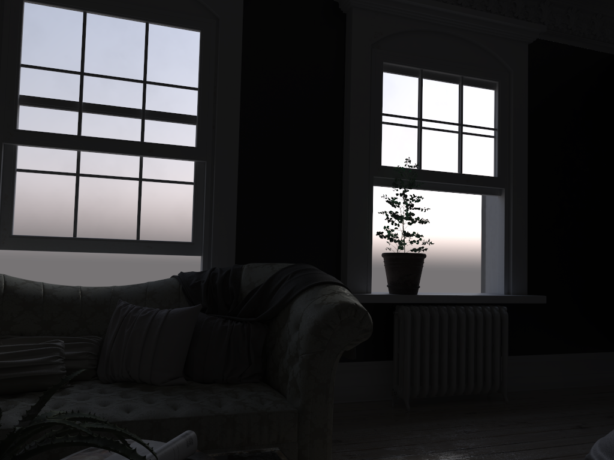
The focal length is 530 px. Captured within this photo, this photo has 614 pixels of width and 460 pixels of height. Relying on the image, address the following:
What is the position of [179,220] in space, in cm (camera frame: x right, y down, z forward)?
(-96, -15, 402)

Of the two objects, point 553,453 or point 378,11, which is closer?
point 553,453

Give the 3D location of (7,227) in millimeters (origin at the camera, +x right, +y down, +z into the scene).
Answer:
(-2034, -86, 3611)

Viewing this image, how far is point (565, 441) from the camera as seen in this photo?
3540mm

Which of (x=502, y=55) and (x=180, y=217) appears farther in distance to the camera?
(x=502, y=55)

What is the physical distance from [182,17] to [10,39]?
3.91 feet

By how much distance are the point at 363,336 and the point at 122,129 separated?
7.83ft

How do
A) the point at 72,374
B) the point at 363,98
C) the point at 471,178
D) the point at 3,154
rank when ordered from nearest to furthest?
the point at 72,374 < the point at 3,154 < the point at 363,98 < the point at 471,178

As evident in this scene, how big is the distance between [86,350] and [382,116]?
9.78 ft

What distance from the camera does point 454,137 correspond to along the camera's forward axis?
15.8 feet

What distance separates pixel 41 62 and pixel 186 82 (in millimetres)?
993

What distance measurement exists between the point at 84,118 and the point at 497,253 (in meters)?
3.74

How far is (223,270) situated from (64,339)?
1.03 metres

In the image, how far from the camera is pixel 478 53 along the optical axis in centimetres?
495

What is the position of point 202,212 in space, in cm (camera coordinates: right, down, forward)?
(-79, -21, 406)

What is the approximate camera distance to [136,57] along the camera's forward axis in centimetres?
392

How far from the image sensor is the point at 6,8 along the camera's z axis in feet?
11.9

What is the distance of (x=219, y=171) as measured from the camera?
4034 mm

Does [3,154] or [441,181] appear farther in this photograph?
[441,181]

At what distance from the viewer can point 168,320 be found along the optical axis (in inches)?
118

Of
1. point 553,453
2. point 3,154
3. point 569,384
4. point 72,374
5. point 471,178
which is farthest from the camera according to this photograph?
point 569,384

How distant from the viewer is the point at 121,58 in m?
3.88

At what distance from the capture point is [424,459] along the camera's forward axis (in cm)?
314
